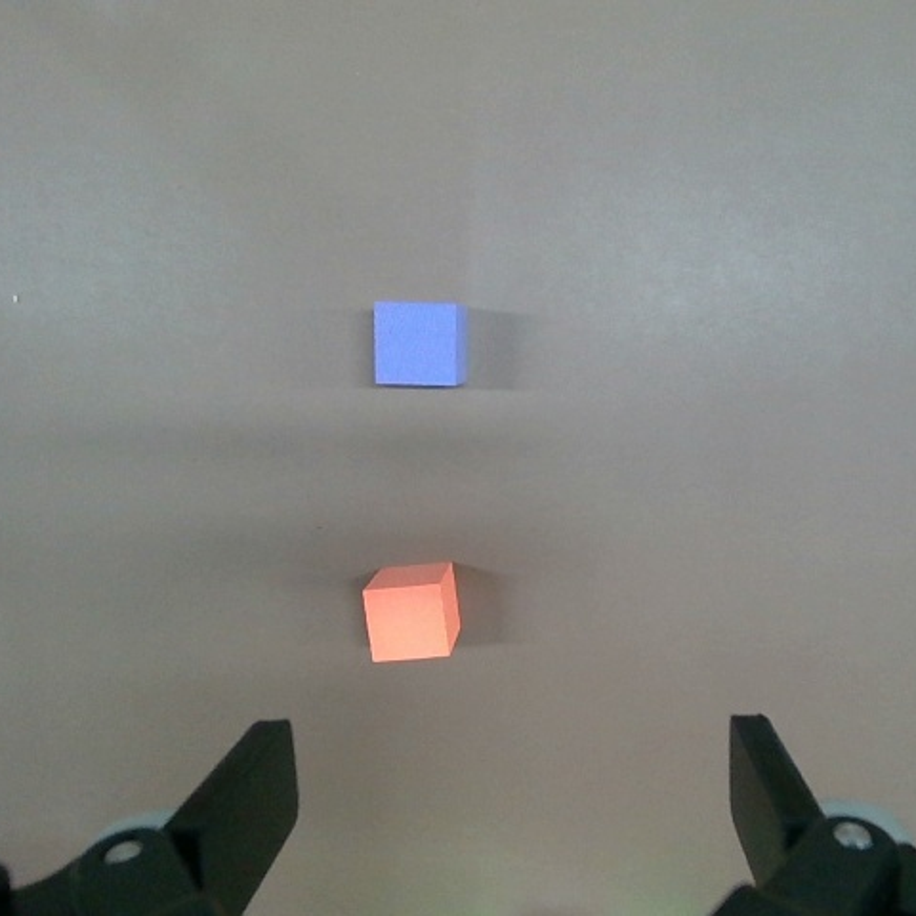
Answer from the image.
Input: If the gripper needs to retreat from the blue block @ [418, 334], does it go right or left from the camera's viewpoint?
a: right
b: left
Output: a: right
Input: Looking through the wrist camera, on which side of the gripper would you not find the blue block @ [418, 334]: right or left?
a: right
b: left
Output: a: right
